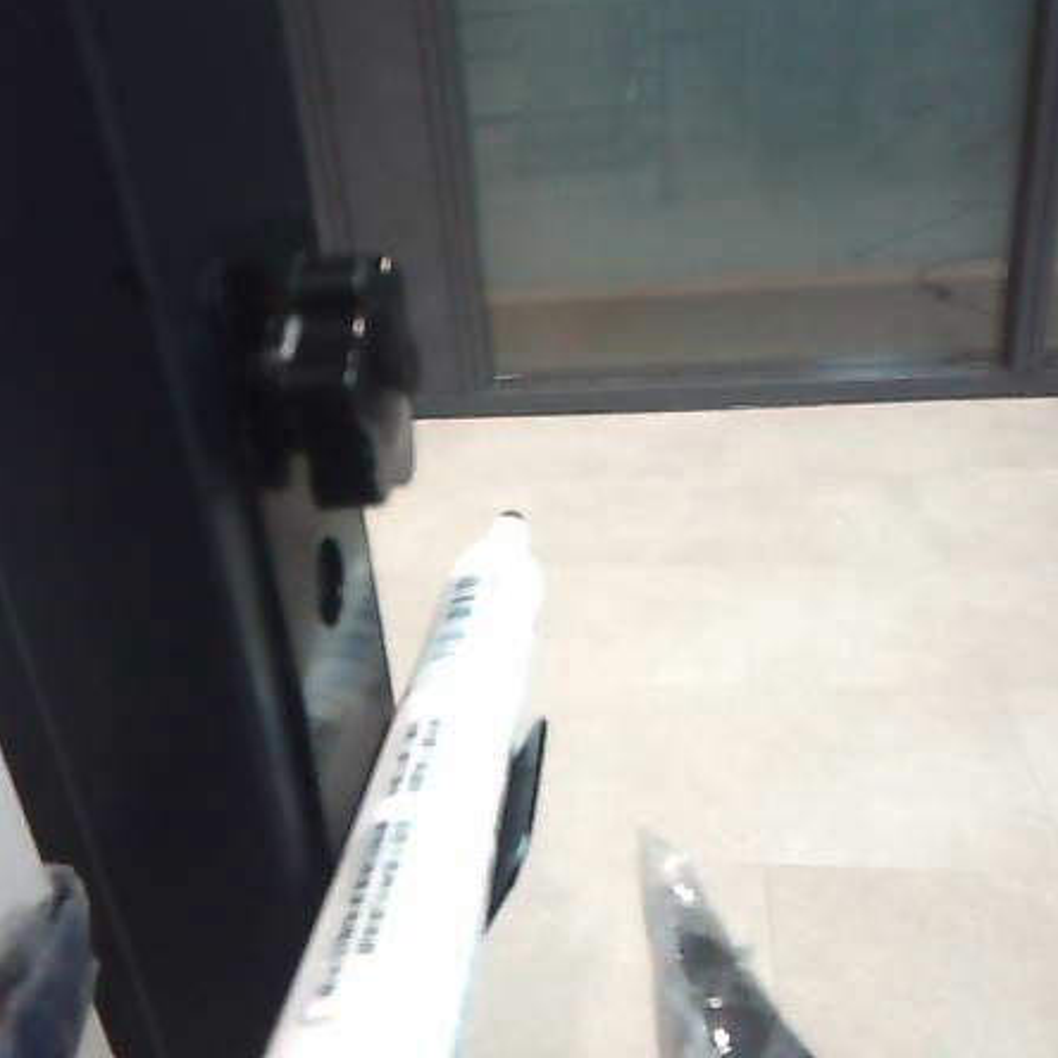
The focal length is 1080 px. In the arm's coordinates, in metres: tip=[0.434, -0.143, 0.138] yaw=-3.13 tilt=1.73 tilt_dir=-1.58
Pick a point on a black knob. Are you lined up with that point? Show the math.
Black knob: at (325, 370)
Going straight down, the gripper lands at: (367, 907)
Gap right in the picture ≈ 0.002 m
Gap up in the picture ≈ 0.009 m
Picture right, in the arm's axes = (cos(yaw), sin(yaw)) = (cos(-3.13), sin(-3.13)) = (-1.000, -0.012)
Picture up, in the arm's axes = (-sin(yaw), cos(yaw)) = (0.012, -1.000)
Move = gap right * picture right + gap up * picture up = 0.002 * (-1.000, -0.012) + 0.009 * (0.012, -1.000) = (-0.002, -0.009) m
New position = tip + move = (0.434, -0.143) + (-0.002, -0.009) = (0.432, -0.152) m
Distance to move = sqrt((-0.002)^2 + (-0.009)^2) = 0.009 m
Lined up (within 0.02 m)? 0.009 < 0.02, so yes
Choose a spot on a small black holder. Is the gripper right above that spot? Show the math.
Small black holder: at (520, 820)
Going straight down, the gripper lands at: (367, 907)
Gap right in the picture ≈ 0.014 m
Gap up in the picture ≈ 0.016 m
Picture right, in the arm's axes = (cos(yaw), sin(yaw)) = (cos(-3.13), sin(-3.13)) = (-1.000, -0.012)
Picture up, in the arm's axes = (-sin(yaw), cos(yaw)) = (0.012, -1.000)
Move = gap right * picture right + gap up * picture up = 0.014 * (-1.000, -0.012) + 0.016 * (0.012, -1.000) = (-0.014, -0.016) m
New position = tip + move = (0.434, -0.143) + (-0.014, -0.016) = (0.420, -0.159) m
Distance to move = sqrt((-0.014)^2 + (-0.016)^2) = 0.021 m
Lined up (within 0.02 m)? 0.021 >= 0.02, so no
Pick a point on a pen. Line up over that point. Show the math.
Pen: at (434, 820)
Going straight down, the gripper lands at: (367, 907)
Gap right in the picture ≈ 0.005 m
Gap up in the picture ≈ 0.011 m
Picture right, in the arm's axes = (cos(yaw), sin(yaw)) = (cos(-3.13), sin(-3.13)) = (-1.000, -0.012)
Picture up, in the arm's axes = (-sin(yaw), cos(yaw)) = (0.012, -1.000)
Move = gap right * picture right + gap up * picture up = 0.005 * (-1.000, -0.012) + 0.011 * (0.012, -1.000) = (-0.005, -0.011) m
New position = tip + move = (0.434, -0.143) + (-0.005, -0.011) = (0.429, -0.154) m
Distance to move = sqrt((-0.005)^2 + (-0.011)^2) = 0.012 m
Already lined up (within 0.02 m)? 0.012 < 0.02, so yes
